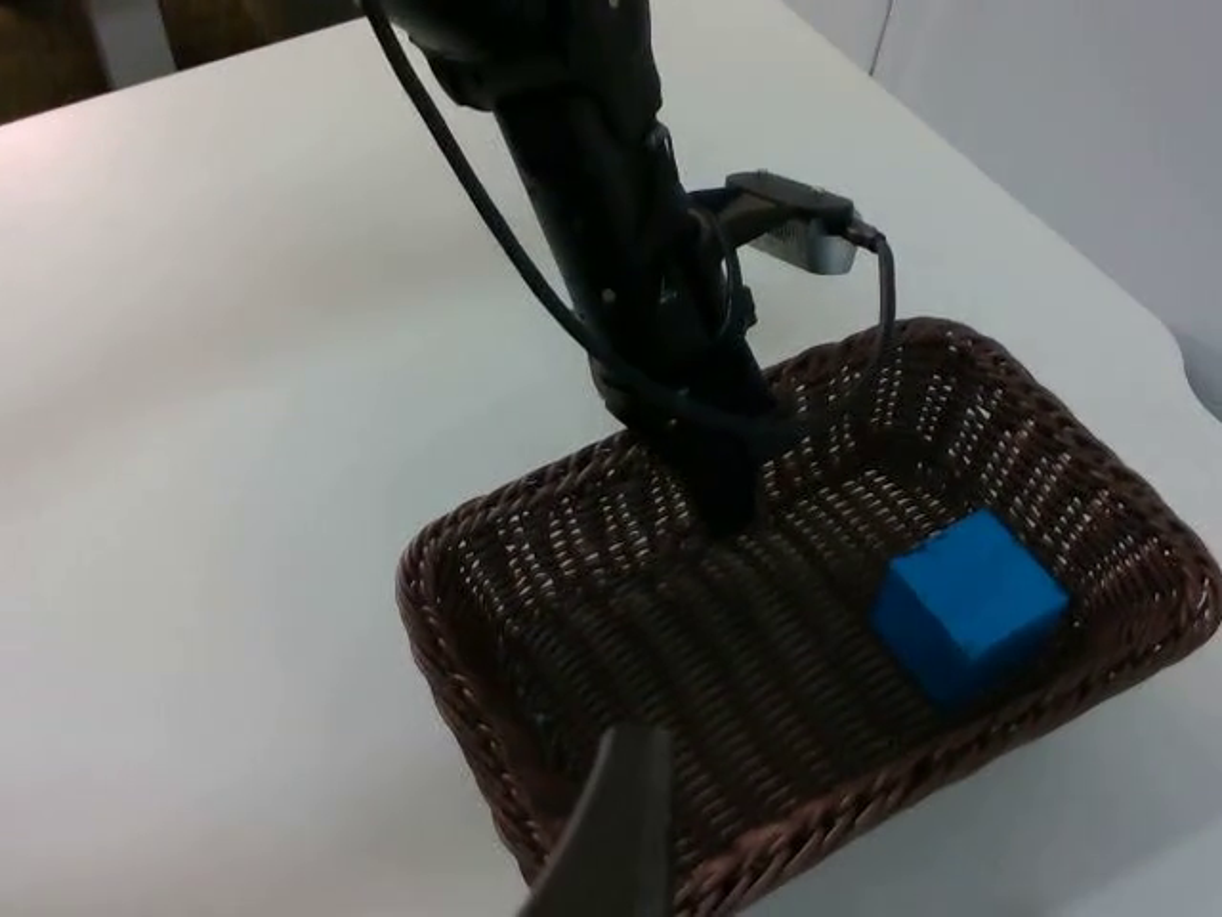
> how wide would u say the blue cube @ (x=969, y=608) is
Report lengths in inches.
The blue cube @ (x=969, y=608): about 3 inches.
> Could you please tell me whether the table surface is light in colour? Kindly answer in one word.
Yes
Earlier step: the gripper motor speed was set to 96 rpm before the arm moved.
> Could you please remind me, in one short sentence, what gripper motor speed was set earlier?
The gripper motor speed was set to 96 rpm.
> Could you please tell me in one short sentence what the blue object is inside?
The blue cube is inside the brown woven basket.
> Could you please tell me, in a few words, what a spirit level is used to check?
Whether a surface is level
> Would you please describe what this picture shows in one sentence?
A black robotic arm reaches into a brown woven basket that holds a blue cube on a white table.
